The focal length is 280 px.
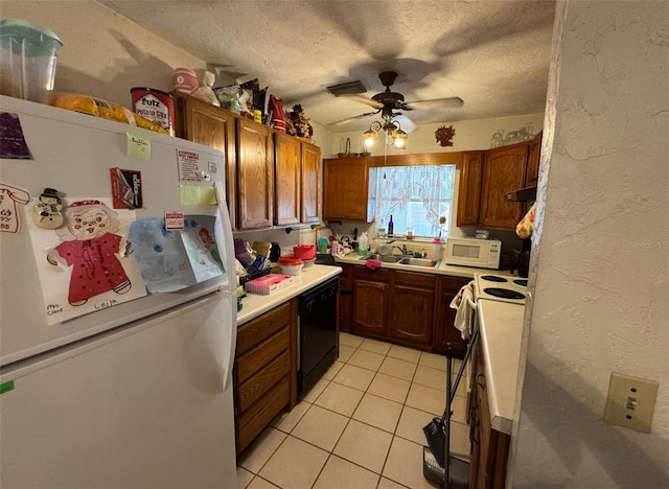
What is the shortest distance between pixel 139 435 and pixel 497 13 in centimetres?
227

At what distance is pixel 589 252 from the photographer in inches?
21.8

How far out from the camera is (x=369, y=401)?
2.15 m

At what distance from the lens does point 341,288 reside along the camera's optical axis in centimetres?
317

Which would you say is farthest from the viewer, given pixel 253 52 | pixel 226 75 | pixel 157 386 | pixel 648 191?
pixel 226 75

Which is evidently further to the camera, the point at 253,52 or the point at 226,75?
the point at 226,75

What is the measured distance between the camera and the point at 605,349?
57 cm

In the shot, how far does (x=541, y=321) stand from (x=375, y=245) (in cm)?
292

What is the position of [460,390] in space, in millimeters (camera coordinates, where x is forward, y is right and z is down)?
(2293, 1035, 1198)

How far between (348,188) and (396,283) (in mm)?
1279

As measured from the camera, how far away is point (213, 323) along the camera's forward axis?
1.12 metres

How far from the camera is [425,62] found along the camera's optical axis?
71.7 inches

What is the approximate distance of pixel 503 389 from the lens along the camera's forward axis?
2.95 ft

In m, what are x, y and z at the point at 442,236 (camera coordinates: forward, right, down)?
(3.31, 1.28, -0.09)

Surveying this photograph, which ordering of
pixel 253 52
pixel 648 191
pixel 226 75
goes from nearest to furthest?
pixel 648 191, pixel 253 52, pixel 226 75

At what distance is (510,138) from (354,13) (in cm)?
219

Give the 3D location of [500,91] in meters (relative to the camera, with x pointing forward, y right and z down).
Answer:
(2.24, 1.33, -1.23)

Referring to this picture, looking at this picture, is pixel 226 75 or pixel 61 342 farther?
pixel 226 75

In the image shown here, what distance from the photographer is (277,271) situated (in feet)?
7.77

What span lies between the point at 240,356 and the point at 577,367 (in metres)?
1.42

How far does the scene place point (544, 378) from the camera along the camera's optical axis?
0.62 m

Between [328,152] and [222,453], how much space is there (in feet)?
10.5
